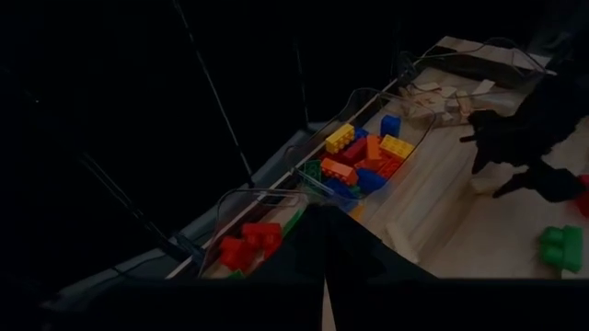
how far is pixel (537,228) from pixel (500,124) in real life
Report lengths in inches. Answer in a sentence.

Taking depth into account, pixel (500,124) and pixel (537,228) are 7.4 inches apart.

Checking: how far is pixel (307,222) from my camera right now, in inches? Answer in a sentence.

In camera coordinates, pixel (307,222) has a depth of 3.4 inches.

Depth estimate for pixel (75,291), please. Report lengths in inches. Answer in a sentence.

From the lens, pixel (75,291) is about 54.7 inches away.

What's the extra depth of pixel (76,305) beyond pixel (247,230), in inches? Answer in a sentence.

The depth gap between pixel (247,230) and the farther pixel (76,305) is 34.9 inches.

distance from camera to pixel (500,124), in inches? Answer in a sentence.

Pixel (500,124) is at a depth of 17.1 inches.

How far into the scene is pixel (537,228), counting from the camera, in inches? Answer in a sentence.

The estimated depth of pixel (537,228) from the camera is 18.8 inches.

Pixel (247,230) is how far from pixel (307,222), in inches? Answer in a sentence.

The straight-line distance between pixel (307,222) and pixel (247,230) is 17.0 inches.

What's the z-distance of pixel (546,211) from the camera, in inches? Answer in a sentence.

The estimated depth of pixel (546,211) from the camera is 19.5 inches.

